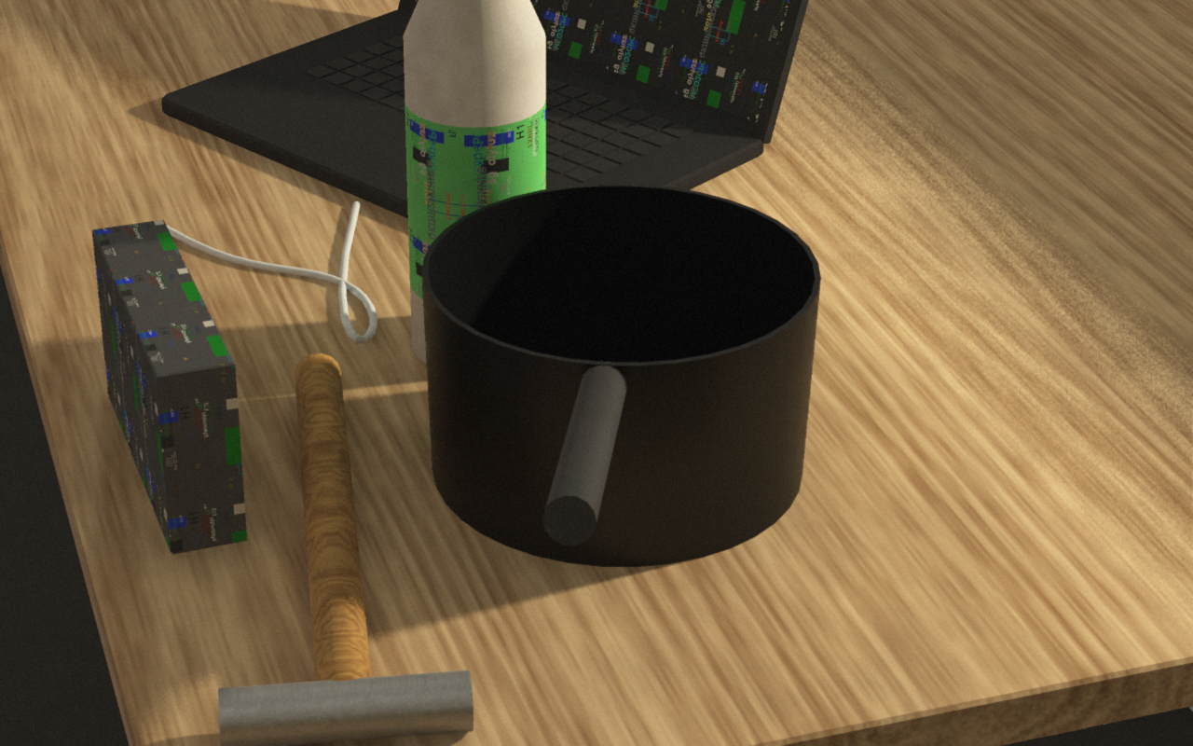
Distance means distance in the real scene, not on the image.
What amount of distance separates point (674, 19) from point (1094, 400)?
46.0 cm

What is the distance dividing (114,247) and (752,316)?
1.110 feet

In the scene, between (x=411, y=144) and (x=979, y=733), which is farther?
(x=411, y=144)

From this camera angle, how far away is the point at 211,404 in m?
1.18

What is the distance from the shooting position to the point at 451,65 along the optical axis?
50.53 inches

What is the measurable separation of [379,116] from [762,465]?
0.54 meters

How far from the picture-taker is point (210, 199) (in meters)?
1.57

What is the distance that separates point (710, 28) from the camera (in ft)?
5.42

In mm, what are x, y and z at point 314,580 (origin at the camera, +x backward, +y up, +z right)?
(-1159, -98, -133)

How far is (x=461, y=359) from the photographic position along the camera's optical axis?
1.19 meters

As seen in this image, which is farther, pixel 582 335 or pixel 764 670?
pixel 582 335

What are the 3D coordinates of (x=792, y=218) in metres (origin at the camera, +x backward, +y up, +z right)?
(-1.552, 0.097, 0.124)

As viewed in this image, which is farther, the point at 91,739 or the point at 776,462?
the point at 91,739

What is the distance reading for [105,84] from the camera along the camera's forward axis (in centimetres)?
172.5

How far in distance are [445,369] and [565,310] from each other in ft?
0.51

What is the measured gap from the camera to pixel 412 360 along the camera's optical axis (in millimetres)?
1387

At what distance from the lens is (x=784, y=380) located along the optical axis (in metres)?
1.20

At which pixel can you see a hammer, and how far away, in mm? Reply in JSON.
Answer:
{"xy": [337, 614], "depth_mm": 1127}
